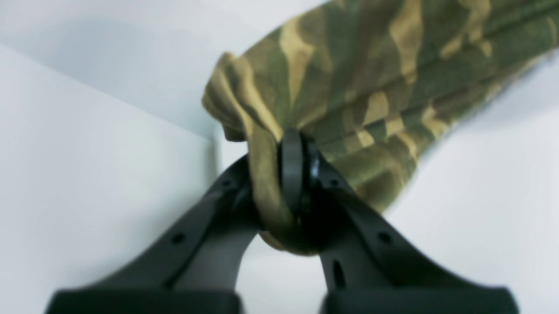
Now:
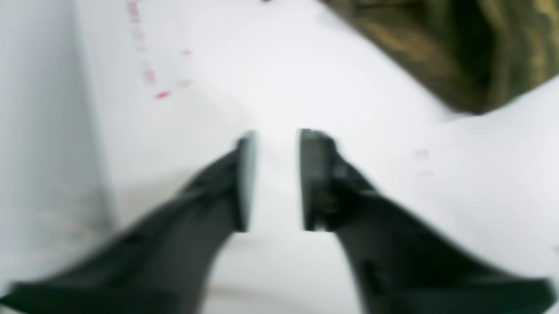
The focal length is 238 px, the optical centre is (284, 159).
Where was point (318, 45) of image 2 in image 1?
[410, 208]
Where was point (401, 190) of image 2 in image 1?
out of view
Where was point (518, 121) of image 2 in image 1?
out of view
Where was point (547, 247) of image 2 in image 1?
out of view
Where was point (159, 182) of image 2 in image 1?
[269, 295]
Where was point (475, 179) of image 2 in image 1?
out of view
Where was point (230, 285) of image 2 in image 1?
out of view
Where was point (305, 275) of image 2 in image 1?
out of view
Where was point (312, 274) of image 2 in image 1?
out of view
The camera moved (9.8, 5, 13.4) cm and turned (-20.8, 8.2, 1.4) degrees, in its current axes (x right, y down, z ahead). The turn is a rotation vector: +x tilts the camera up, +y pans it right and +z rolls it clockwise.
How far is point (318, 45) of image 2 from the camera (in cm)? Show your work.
Same point in image 1: (410, 208)
Lens distortion: small
With the camera's turn undone = (410, 208) rotated by (20.8, -8.2, -1.4) degrees = (368, 118)
Parallax in y = 118 - 45 = 73 px
Pixels from centre = 118 - 159 = -41 px
Depth = (focal length * move down - pixels from centre * move ahead) / parallax = (238 * 5 - (-41) * 13.4) / 73 = (1190 - (-549.4)) / 73 = 1739.4 / 73 = 23.8 cm
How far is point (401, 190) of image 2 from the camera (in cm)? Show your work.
Same point in image 1: out of view, so can't triangulate
Estimated depth ~ 20.9 cm
